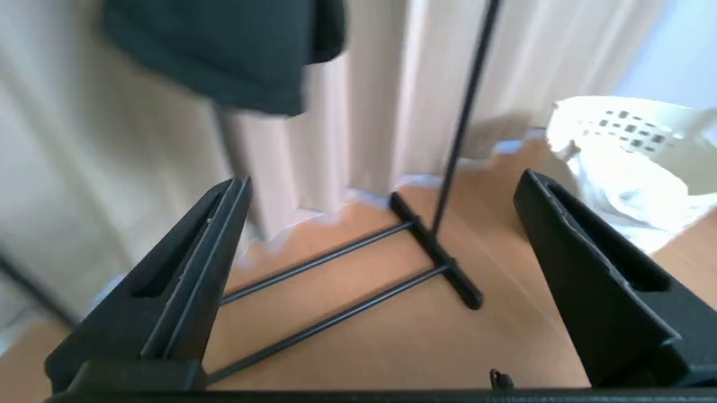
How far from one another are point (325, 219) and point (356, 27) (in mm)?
524

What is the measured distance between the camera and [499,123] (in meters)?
1.139

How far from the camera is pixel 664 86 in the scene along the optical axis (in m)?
1.222

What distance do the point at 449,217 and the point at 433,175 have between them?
0.159m

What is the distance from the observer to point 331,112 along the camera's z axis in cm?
80.9

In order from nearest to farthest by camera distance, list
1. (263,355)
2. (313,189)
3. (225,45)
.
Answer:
1. (225,45)
2. (263,355)
3. (313,189)

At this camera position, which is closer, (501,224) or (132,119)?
(132,119)

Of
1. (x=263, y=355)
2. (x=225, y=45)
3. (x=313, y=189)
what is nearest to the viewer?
(x=225, y=45)

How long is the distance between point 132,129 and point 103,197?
0.135m

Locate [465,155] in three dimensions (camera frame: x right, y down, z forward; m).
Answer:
(0.363, -0.149, 1.211)

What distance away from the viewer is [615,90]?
1347 millimetres

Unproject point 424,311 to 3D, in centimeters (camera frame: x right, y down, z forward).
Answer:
(16.3, 26.8, 87.5)

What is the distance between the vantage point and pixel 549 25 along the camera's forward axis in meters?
0.974

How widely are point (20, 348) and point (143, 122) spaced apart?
63.1 cm

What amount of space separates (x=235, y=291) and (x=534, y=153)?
110.0 centimetres

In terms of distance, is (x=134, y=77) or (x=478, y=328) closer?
(x=134, y=77)

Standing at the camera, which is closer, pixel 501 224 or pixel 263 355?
pixel 263 355

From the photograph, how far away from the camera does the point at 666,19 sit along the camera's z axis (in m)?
1.162

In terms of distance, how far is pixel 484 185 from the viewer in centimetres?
119.0

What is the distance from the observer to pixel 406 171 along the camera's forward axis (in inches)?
46.08

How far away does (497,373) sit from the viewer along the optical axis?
0.745 meters

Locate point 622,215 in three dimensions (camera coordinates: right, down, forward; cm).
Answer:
(49.1, 2.9, 66.8)

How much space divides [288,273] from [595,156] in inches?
28.88
